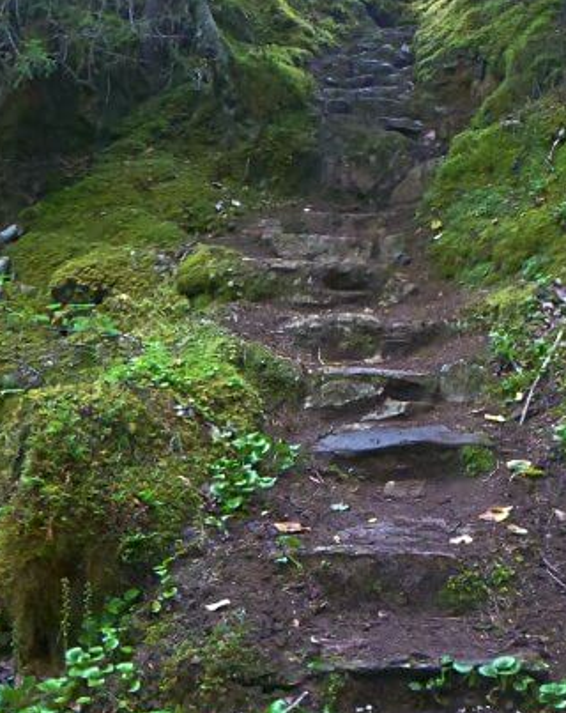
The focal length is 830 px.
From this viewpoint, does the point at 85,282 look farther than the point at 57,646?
Yes

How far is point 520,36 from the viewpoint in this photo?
998cm

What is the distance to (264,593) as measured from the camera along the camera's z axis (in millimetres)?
4146

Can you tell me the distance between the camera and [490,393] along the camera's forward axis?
604cm

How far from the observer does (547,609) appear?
3.92 m

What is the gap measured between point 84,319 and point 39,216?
4334 mm

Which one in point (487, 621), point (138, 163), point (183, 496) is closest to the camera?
point (487, 621)

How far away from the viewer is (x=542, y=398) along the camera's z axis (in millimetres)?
5672

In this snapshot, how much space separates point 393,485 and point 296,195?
18.7 feet

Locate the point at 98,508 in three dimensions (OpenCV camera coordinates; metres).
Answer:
(-0.98, 0.82, 4.52)

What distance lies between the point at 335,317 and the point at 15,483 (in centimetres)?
341

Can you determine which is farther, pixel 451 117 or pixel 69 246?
pixel 451 117

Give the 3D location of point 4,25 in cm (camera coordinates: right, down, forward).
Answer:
(-305, -365, 962)

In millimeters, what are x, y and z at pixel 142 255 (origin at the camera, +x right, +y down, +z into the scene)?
(-1404, -1014, 8593)

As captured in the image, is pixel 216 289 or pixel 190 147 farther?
pixel 190 147

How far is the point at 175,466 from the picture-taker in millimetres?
4941

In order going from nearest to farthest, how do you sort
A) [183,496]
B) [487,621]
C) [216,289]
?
[487,621]
[183,496]
[216,289]

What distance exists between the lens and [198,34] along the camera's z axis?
10.9 metres

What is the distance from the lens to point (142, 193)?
389 inches

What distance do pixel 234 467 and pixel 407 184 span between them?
18.8 ft

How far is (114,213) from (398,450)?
5359 millimetres

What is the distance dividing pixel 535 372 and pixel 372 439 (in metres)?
1.34

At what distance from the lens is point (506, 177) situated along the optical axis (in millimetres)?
8600
